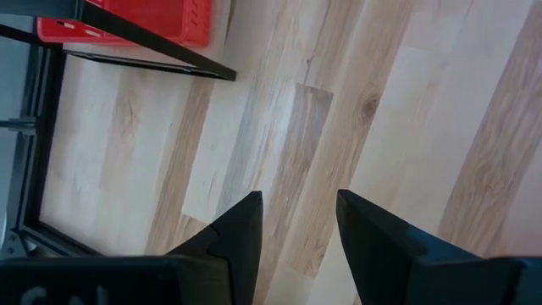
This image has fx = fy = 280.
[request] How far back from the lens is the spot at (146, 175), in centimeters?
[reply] About 34.5 cm.
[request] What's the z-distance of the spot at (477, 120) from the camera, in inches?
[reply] About 9.5 in.
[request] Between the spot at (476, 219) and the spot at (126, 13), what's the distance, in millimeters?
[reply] About 407 mm.
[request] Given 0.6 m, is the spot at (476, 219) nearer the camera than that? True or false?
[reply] True.
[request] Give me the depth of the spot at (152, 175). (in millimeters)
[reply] About 342 mm.
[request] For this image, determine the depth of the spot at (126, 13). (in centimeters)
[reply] About 29.5 cm.
